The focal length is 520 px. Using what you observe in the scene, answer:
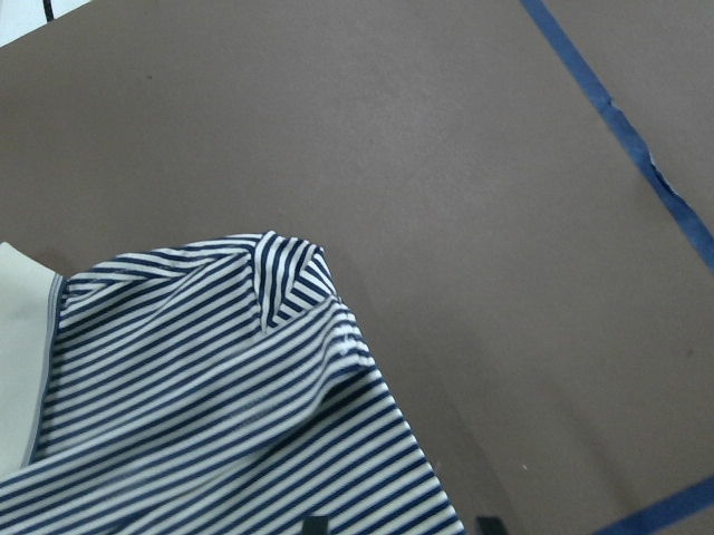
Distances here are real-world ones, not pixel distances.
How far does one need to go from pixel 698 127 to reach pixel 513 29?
0.109 m

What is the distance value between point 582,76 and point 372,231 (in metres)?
0.139

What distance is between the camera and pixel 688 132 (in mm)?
257

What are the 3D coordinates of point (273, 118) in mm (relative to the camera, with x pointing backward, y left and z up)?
(-293, 48, 84)

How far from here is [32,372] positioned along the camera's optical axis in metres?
0.264

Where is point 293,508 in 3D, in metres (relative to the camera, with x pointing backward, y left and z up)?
(-0.221, 0.028, -0.104)

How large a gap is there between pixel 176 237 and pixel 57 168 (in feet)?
0.300

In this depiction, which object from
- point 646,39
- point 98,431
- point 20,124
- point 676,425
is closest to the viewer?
point 676,425

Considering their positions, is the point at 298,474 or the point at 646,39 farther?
the point at 646,39

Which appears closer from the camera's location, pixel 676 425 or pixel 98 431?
pixel 676 425

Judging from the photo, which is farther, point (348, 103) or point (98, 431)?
point (348, 103)

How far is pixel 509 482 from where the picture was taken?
0.740 feet

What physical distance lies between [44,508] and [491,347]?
221 mm

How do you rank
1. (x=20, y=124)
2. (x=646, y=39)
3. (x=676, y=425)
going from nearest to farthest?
(x=676, y=425) → (x=646, y=39) → (x=20, y=124)

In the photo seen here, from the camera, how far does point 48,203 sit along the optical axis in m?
0.297

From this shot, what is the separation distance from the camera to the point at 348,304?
25.8 centimetres

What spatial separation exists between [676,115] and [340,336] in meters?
0.203

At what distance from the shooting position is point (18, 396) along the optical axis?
261mm

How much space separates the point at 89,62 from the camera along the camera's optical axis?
322 millimetres

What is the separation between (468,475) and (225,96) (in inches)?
9.49

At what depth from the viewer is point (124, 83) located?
12.36 inches

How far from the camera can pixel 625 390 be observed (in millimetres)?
229

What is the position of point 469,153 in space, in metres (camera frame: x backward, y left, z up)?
(-0.270, -0.058, 0.059)
